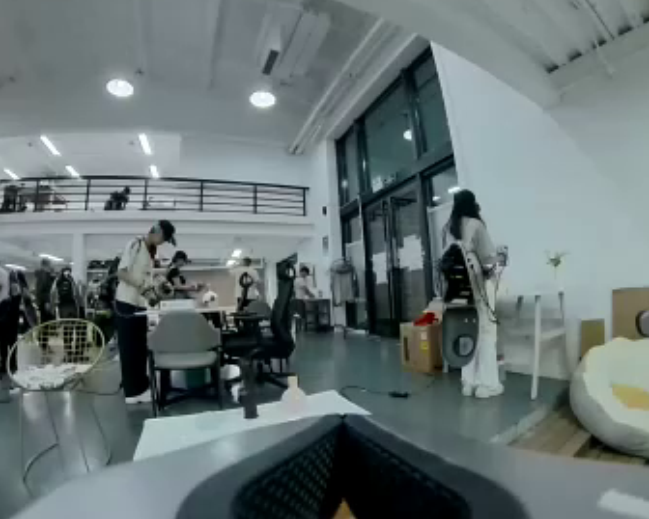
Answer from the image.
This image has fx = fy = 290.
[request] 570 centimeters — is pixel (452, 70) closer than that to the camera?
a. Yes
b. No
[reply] a
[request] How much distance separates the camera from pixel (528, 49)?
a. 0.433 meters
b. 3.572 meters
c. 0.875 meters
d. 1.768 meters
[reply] d
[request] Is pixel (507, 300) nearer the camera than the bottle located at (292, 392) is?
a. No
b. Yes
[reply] a
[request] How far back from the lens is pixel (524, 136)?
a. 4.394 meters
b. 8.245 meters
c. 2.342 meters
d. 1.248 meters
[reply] c
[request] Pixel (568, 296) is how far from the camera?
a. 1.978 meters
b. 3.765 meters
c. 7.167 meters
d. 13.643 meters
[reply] a
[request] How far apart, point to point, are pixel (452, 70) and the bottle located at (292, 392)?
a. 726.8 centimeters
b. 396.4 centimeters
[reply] b
